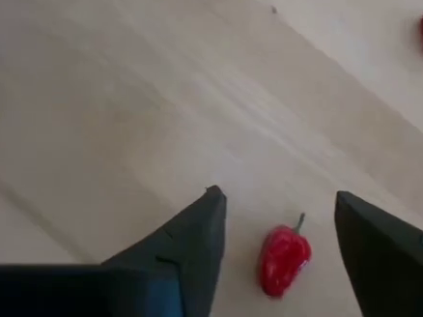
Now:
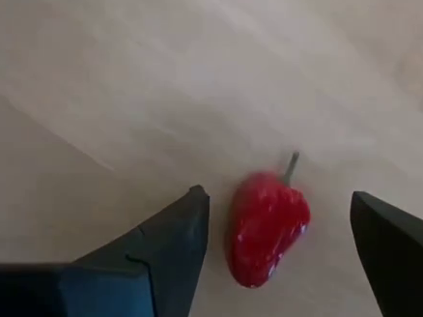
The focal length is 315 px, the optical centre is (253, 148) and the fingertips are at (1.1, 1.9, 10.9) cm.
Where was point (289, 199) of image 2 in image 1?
[298, 242]
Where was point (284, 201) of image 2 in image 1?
[295, 243]
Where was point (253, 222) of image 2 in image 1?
[275, 256]
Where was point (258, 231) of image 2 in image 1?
[278, 262]
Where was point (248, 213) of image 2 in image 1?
[272, 251]
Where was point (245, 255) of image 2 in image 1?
[270, 277]
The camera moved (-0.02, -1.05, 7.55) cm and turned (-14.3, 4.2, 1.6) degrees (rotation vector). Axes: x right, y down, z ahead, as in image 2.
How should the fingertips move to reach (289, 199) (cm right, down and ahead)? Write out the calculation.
Same point in image 1: (298, 242)
Lens distortion: small
With the camera's turn undone = (298, 242) rotated by (14.3, -4.2, -1.6) degrees = (275, 159)
Disparity in y = 159 - 199 = -40 px
Pixels from centre = 159 - 148 = 11 px
Depth = (focal length * move down - pixels from centre * move ahead) / disparity = (315 * (-1.05) - 11 * 7.55) / (-40) = (-330.75 - 83.05) / (-40) = -413.8 / (-40) = 10.3 cm
Right of the camera = (x - centre x) * depth / focal length = (289 - 253) * 10.3 / 315 = 1.2 cm
Down from the camera = (y - centre y) * depth / focal length = (199 - 148) * 10.3 / 315 = 1.7 cm
Offset = (right, down, depth) - fingertips = (1.2, 1.7, 10.3) - (1.1, 1.9, 10.9) = (0.1, -0.2, -0.6) cm
Would closing now pinch that exact spot? yes
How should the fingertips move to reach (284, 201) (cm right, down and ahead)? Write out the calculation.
Same point in image 1: (295, 243)
Lens distortion: small
With the camera's turn undone = (295, 243) rotated by (14.3, -4.2, -1.6) degrees = (272, 160)
Disparity in y = 160 - 201 = -41 px
Pixels from centre = 160 - 148 = 12 px
Depth = (focal length * move down - pixels from centre * move ahead) / disparity = (315 * (-1.05) - 12 * 7.55) / (-41) = (-330.75 - 90.6) / (-41) = -421.35 / (-41) = 10.3 cm
Right of the camera = (x - centre x) * depth / focal length = (284 - 253) * 10.3 / 315 = 1.0 cm
Down from the camera = (y - centre y) * depth / focal length = (201 - 148) * 10.3 / 315 = 1.7 cm
Offset = (right, down, depth) - fingertips = (1.0, 1.7, 10.3) - (1.1, 1.9, 10.9) = (-0.1, -0.2, -0.6) cm
Would closing now pinch that exact spot? yes
